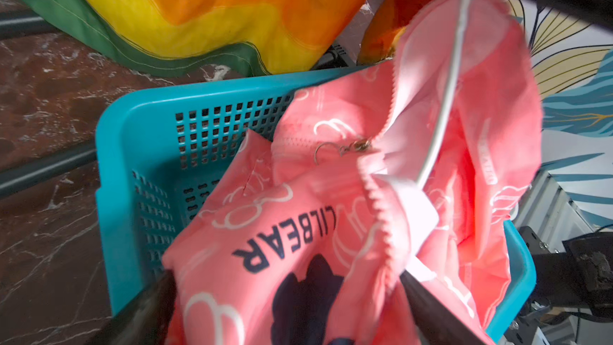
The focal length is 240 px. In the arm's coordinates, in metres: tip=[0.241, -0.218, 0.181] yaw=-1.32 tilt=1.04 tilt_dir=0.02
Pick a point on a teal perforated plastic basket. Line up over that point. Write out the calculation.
Teal perforated plastic basket: at (169, 134)
Going straight down, the gripper lands at: (216, 284)
Error right in the picture ≈ -0.064 m
Error up in the picture ≈ 0.103 m
Picture right, in the arm's axes = (cos(yaw), sin(yaw)) = (cos(-1.32), sin(-1.32)) = (0.248, -0.969)
Picture up, in the arm's axes = (-sin(yaw), cos(yaw)) = (0.969, 0.248)
Move = error right * picture right + error up * picture up = -0.064 * (0.248, -0.969) + 0.103 * (0.969, 0.248) = (0.084, 0.088) m
Goal = tip + move = (0.241, -0.218) + (0.084, 0.088) = (0.325, -0.130) m
Distance to move = sqrt(0.084^2 + 0.088^2) = 0.122 m
Lined up already (within 0.02 m)? 0.122 >= 0.02, so no
